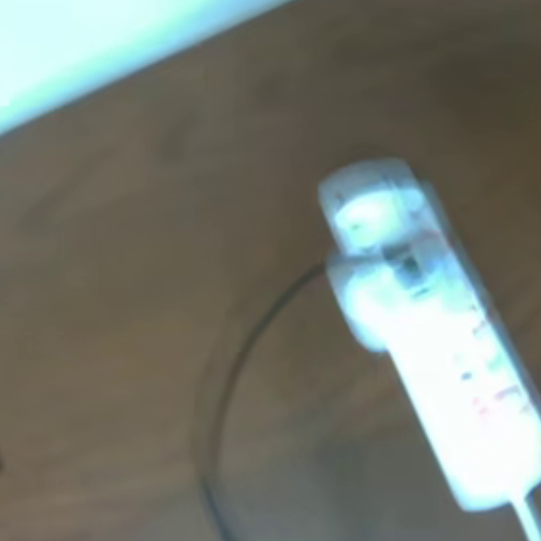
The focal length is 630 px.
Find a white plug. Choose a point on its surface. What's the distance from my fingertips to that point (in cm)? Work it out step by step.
Where the fingertips would meet: at (249, 432), depth ≈ 9.5 cm
White plug: at (420, 314), depth ≈ 37.9 cm
Forward = object depth − fingertip depth = 37.9 − 9.5 = 28.4 cm
Right of the fingertips ≈ 10.4 cm
Down from the fingertips ≈ 3.3 cm
Distance = √(forward² + right² + down²) = √(28.4² + 10.4² + 3.3²) = 30.4 cm
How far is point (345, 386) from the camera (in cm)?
42.6
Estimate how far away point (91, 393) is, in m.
0.474
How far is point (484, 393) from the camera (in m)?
0.381
